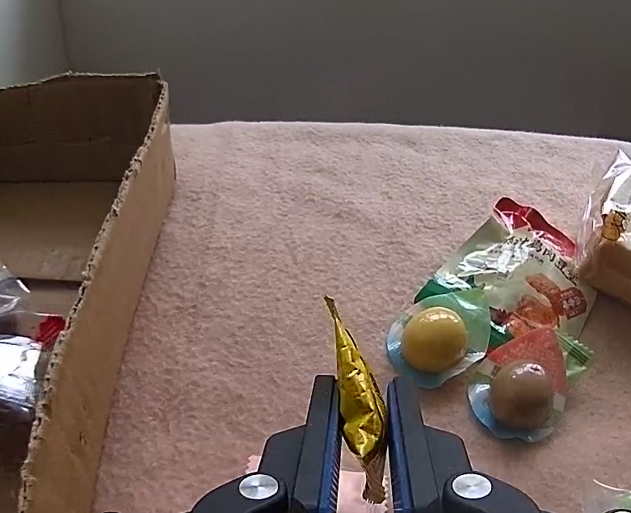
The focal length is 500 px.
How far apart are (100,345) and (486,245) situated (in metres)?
0.180

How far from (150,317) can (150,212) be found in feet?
0.148

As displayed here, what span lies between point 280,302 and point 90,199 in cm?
12.5

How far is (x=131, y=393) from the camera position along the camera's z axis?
178 mm

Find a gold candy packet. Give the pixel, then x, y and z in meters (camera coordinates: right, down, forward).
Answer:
[358,397], at (0.009, 0.031, 0.107)

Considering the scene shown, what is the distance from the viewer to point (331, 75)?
730 mm

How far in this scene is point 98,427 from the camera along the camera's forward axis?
0.500ft

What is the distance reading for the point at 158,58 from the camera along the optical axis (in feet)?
2.218

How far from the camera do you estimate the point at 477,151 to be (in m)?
0.310

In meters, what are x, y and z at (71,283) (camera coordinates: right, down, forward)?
(-0.113, 0.012, 0.210)

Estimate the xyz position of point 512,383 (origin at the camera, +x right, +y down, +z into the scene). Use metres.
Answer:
(0.073, 0.048, 0.172)

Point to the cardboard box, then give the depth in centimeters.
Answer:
[132,243], 18.3 centimeters

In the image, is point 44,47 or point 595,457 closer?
point 595,457

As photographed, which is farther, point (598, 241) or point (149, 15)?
point (149, 15)

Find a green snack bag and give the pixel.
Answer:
(523,267)

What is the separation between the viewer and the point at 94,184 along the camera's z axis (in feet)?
0.853

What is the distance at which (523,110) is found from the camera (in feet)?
2.625

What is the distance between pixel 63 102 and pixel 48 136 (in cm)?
2.4

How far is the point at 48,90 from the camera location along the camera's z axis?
0.230 m

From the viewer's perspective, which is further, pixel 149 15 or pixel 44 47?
pixel 149 15
